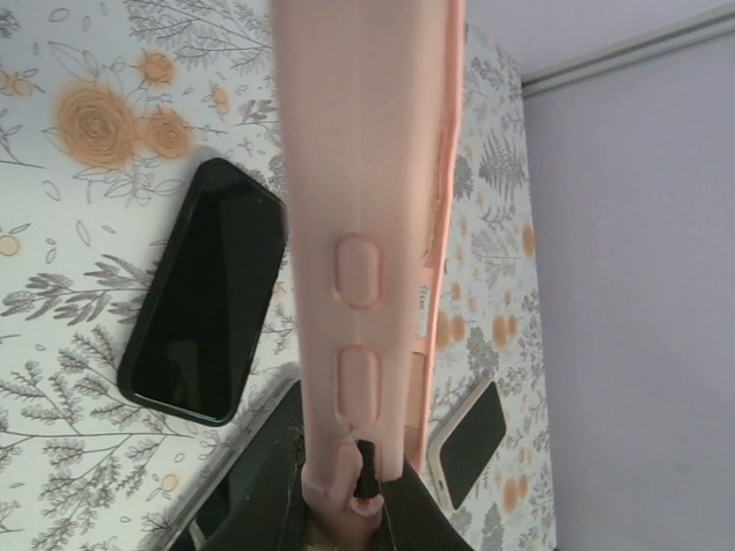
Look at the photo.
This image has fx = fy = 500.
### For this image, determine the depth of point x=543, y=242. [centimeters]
roughly 80.7 cm

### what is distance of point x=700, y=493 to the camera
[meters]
roughly 0.684 m

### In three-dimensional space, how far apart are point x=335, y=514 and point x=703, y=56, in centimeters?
roughly 83.2 cm

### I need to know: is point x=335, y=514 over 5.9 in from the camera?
no

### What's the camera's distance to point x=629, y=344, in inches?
roughly 29.0 in

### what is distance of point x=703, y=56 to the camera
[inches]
roughly 27.2 in

